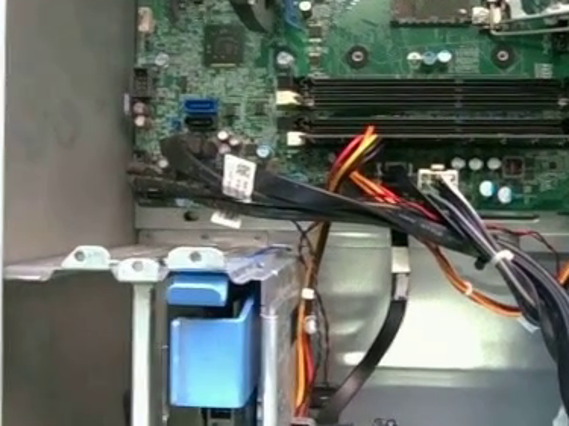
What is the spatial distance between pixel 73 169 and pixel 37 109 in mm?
37

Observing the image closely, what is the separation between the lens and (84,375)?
0.281 m

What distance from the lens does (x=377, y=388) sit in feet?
1.080

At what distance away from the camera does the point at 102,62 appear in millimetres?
292

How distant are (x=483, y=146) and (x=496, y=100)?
24 millimetres

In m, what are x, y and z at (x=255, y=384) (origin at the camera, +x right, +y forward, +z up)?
(-0.009, 0.192, -0.054)

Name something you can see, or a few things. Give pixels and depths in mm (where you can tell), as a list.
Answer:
- black flat wire (375, 355)
- cage (146, 266): 182 mm

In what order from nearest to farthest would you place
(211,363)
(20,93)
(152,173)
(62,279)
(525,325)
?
1. (211,363)
2. (20,93)
3. (62,279)
4. (152,173)
5. (525,325)

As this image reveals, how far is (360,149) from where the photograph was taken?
0.815ft

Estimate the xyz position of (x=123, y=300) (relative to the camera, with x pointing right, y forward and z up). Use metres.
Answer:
(-0.086, 0.331, -0.047)

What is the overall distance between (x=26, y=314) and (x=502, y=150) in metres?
0.230

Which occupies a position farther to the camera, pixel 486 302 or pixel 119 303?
pixel 119 303

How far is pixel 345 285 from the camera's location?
329 millimetres

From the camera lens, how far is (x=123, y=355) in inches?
12.95

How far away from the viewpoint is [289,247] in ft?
1.000

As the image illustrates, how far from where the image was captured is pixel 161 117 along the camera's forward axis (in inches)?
12.86

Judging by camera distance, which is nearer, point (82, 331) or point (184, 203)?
point (82, 331)

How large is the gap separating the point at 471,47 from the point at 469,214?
102 mm
